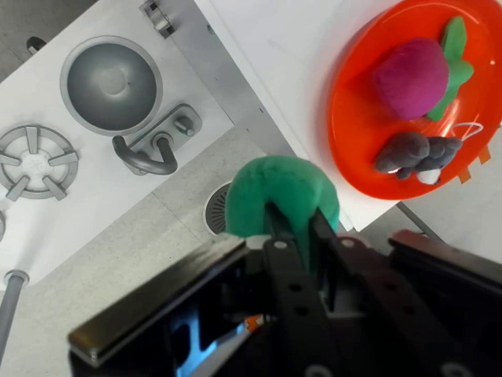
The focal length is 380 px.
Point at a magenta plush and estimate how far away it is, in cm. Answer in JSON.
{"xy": [410, 77], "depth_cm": 29.0}
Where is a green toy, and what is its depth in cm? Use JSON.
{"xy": [454, 41], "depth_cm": 32.4}
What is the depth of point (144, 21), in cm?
59.6
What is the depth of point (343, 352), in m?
0.081
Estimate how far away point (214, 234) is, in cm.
131.3
